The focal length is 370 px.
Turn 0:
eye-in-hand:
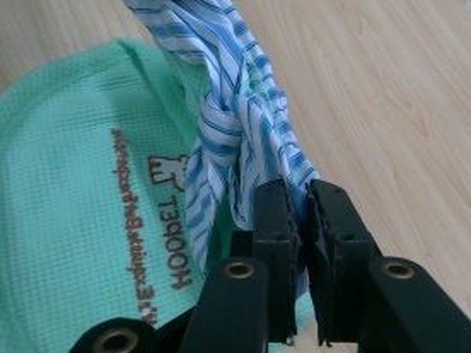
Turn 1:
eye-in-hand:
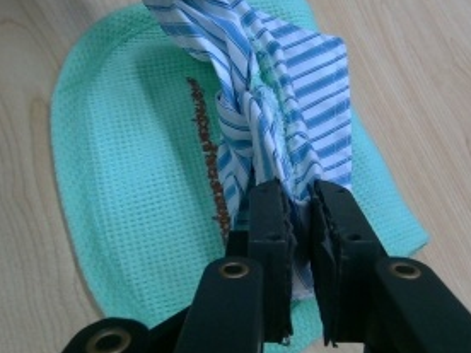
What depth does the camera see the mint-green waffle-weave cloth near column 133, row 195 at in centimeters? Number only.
15.5
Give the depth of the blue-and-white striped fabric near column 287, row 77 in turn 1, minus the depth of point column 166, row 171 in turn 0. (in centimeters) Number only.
-6.3
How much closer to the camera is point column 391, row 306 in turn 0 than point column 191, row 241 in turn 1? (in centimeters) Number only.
9.3
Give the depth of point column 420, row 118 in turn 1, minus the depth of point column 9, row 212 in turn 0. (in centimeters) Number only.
6.0
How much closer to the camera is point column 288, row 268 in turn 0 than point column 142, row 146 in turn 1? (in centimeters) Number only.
8.8
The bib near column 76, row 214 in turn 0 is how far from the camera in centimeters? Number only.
17.1
